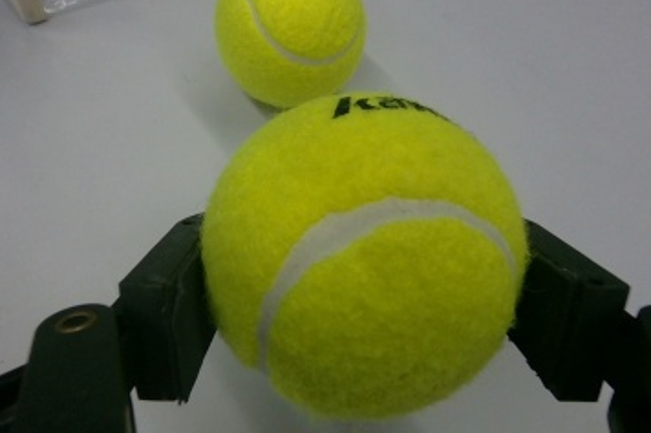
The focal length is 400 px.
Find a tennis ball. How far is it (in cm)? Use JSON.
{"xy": [364, 243], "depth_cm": 5.8}
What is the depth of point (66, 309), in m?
0.066
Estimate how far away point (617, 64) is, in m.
0.235
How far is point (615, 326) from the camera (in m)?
0.069
